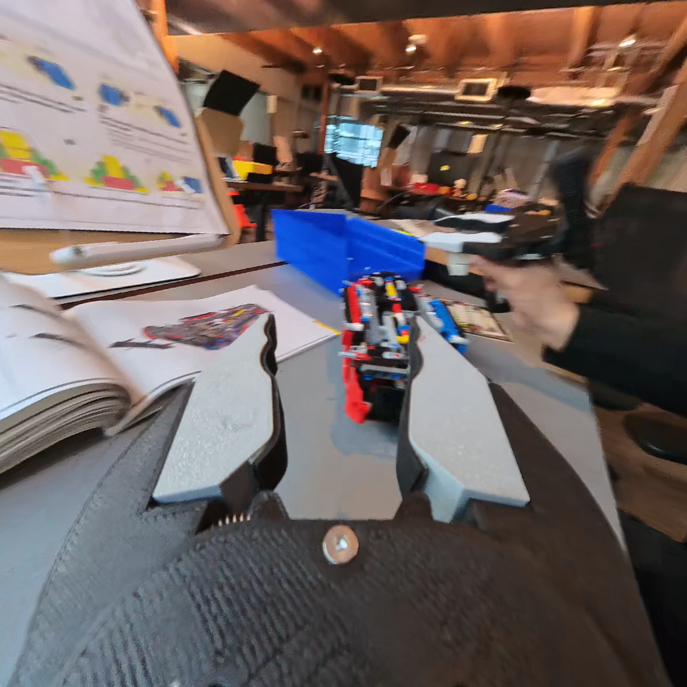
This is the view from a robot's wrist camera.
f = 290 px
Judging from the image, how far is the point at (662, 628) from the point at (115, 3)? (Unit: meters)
0.93

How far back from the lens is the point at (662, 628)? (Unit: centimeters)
20

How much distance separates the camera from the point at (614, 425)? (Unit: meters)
1.42

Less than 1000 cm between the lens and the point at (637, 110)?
Yes.

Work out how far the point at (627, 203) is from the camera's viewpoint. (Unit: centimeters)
108

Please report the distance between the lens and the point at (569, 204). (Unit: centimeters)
29

